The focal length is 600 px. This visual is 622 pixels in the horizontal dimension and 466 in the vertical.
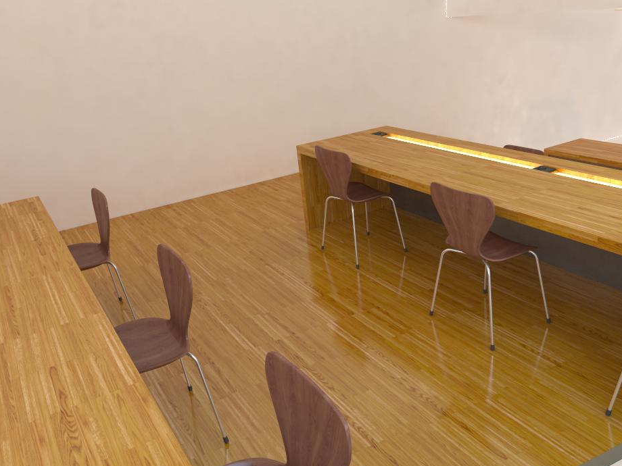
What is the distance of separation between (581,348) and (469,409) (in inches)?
25.8

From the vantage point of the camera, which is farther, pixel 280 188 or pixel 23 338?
pixel 280 188

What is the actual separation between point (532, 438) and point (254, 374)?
3.83 feet

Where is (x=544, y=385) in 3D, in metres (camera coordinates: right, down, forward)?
(0.92, 0.60, 2.35)

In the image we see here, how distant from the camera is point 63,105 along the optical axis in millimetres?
4608

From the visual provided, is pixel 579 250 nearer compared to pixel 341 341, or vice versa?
pixel 341 341

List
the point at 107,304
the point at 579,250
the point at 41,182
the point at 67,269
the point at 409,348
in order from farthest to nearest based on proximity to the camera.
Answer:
1. the point at 41,182
2. the point at 107,304
3. the point at 579,250
4. the point at 409,348
5. the point at 67,269

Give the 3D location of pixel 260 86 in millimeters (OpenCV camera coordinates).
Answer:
(-449, -1312, 5358)

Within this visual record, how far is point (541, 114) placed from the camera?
724 centimetres

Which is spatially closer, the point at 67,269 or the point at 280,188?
the point at 67,269

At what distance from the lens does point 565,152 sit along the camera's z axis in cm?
538

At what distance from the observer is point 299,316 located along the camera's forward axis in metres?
3.08

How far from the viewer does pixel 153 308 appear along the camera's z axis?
132 inches

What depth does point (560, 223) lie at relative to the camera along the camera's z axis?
7.56 ft

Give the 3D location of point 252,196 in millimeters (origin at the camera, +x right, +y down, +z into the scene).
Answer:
(-504, -318, 5185)

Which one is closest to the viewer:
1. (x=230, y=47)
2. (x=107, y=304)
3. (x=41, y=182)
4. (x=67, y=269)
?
(x=67, y=269)

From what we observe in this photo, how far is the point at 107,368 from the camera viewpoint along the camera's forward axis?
5.47 feet

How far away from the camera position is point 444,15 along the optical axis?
6.15 m

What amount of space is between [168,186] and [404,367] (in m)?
3.23

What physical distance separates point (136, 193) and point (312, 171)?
1.74m

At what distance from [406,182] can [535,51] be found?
4743 mm

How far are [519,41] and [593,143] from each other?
1.80 metres

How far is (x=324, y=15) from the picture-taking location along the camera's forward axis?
18.0 feet
